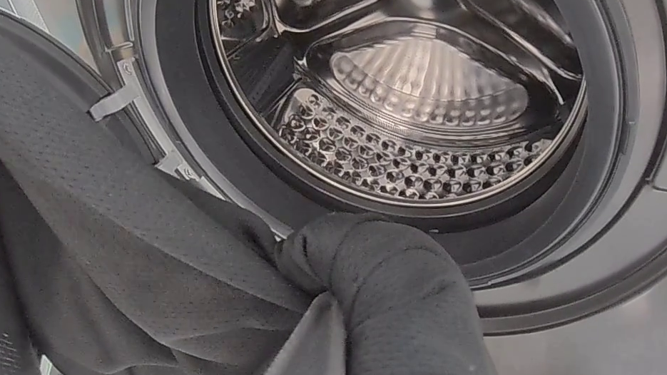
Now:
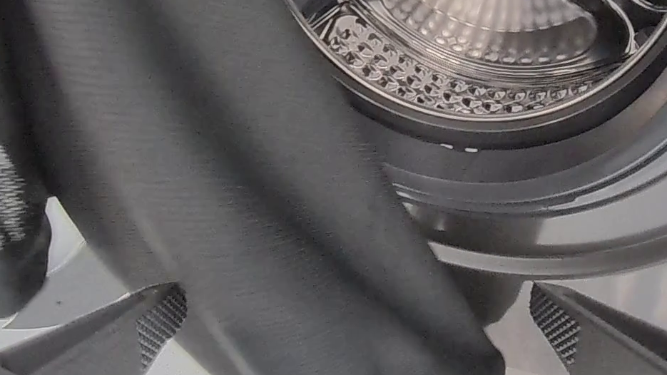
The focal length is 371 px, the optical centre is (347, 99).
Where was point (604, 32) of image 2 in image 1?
[536, 99]
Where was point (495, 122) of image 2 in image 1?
[430, 208]
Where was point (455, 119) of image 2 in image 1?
[397, 204]
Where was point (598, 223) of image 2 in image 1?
[512, 293]
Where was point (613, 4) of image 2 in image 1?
[542, 78]
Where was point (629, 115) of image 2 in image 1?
[528, 216]
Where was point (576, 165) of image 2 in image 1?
[484, 259]
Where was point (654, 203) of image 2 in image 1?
[551, 283]
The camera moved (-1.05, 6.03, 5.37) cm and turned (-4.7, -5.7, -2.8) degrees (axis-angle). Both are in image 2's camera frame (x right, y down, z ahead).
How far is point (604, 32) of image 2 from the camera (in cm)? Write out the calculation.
In image 1: (536, 99)
Lens distortion: too large to triangulate
Depth by eye ≈ 39.4 cm
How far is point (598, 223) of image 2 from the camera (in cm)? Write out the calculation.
In image 1: (512, 293)
Lens distortion: too large to triangulate
Depth by eye ≈ 19.0 cm
